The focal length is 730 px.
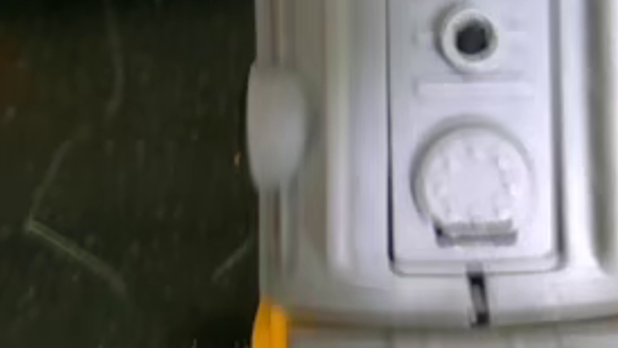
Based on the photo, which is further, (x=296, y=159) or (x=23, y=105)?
(x=23, y=105)

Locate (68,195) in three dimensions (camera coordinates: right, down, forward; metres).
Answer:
(-0.046, 0.005, 0.147)

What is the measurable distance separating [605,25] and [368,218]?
0.030 metres

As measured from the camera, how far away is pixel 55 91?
0.149 meters

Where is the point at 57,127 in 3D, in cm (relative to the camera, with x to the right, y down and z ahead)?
(-4.8, -0.8, 14.8)

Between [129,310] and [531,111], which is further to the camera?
[129,310]

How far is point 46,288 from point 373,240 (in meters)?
0.094

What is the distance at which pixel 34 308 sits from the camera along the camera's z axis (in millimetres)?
146

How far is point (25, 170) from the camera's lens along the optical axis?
0.486 ft

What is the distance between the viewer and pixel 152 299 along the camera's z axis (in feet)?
0.473

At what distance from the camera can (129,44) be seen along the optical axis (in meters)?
0.149

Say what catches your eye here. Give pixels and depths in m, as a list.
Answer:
- grey-and-yellow toy truck (452, 213): 0.072 m

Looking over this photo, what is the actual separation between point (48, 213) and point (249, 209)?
39 mm

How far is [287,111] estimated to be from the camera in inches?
3.04

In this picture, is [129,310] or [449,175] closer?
[449,175]

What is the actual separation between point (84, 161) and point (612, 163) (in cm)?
10.6

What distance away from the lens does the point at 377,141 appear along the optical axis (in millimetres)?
74

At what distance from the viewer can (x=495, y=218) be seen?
0.072 meters
